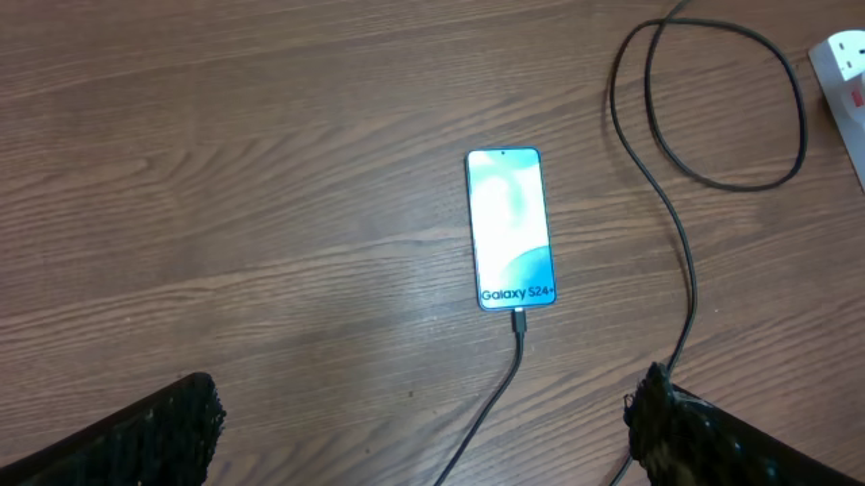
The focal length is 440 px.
The charger at (518, 342) lies to the gripper's right.
